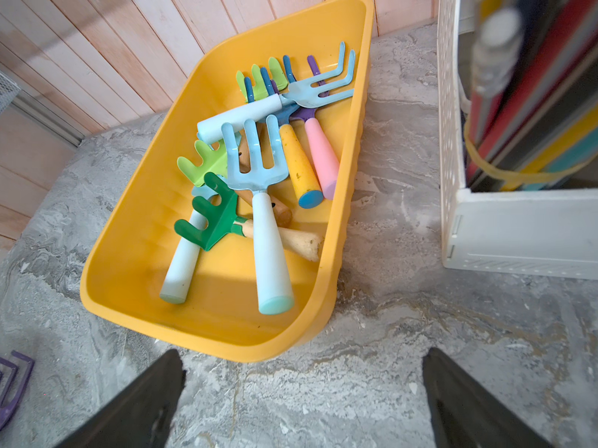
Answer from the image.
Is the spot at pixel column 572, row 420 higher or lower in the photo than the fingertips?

lower

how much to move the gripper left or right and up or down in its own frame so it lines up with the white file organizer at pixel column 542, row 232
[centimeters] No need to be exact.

right: 12 cm, then up: 3 cm

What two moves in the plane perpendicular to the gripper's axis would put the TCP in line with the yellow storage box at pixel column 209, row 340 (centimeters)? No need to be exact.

left: 6 cm, then down: 4 cm

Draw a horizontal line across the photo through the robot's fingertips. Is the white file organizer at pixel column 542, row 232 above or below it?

above

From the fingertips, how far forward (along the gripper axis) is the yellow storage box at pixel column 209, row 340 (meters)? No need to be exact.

0.04 m

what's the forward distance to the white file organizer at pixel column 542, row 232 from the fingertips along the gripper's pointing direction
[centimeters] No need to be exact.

5 cm

